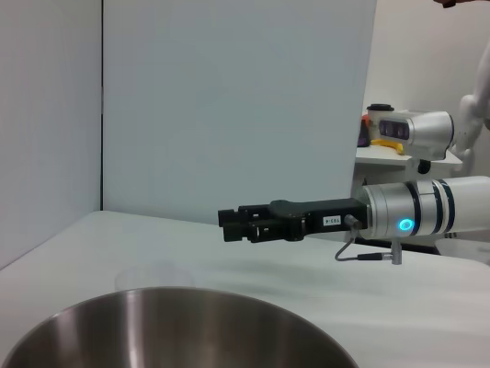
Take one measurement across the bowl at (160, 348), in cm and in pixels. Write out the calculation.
True size ≈ 20.4 cm
Edge pixels: (14, 349), (342, 349)
Size in the image = 342 - 14 = 328 px
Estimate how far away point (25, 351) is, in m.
0.344
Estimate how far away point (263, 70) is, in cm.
80.6
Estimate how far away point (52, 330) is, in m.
0.372
